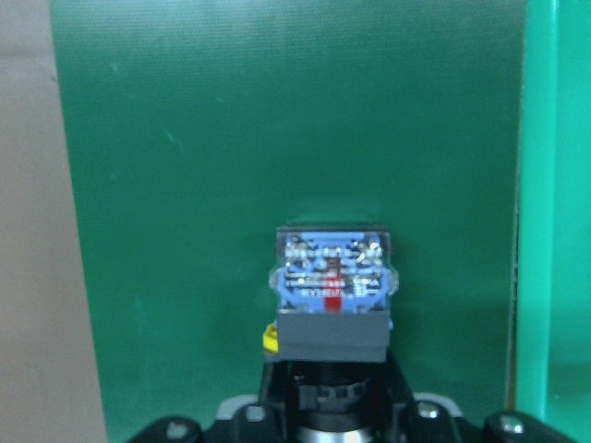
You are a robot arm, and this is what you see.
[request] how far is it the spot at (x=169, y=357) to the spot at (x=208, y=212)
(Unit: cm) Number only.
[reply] 5.5
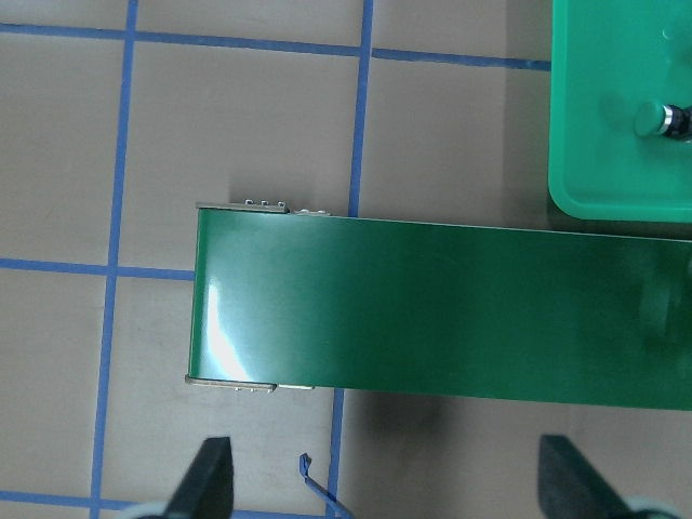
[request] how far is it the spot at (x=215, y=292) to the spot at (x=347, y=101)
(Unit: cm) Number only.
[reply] 23.3
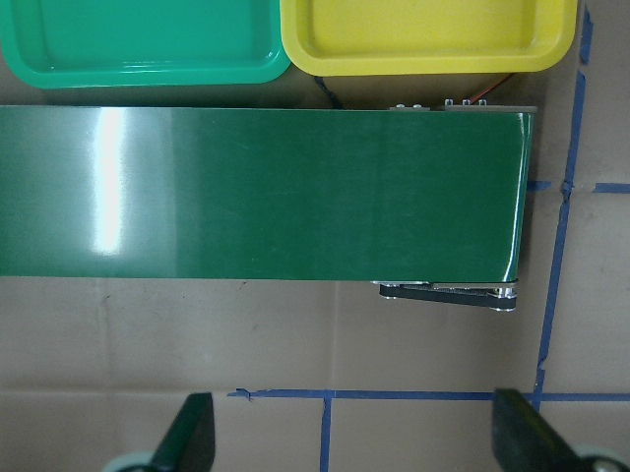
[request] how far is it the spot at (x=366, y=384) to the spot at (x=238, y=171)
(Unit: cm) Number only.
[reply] 28.2
